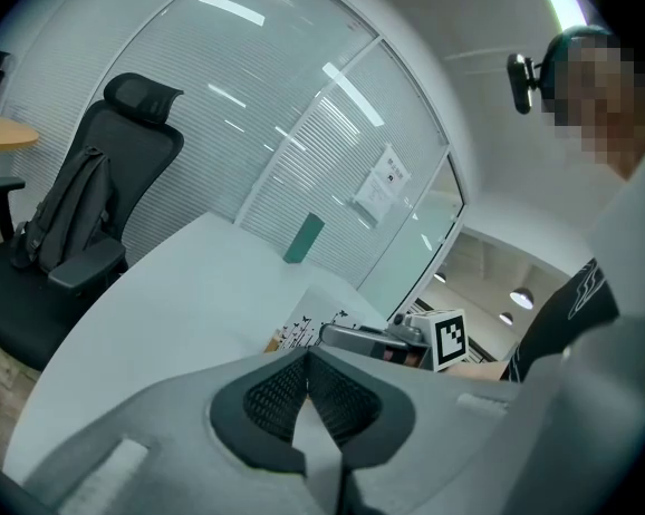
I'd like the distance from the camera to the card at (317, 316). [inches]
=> 8.5 inches
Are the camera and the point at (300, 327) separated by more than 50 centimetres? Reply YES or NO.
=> NO
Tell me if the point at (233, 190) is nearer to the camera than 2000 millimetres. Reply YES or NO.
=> YES
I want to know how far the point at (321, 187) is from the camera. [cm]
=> 94.7 centimetres
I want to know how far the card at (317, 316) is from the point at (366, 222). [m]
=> 1.073 metres
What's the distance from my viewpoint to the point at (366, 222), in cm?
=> 118.4 centimetres
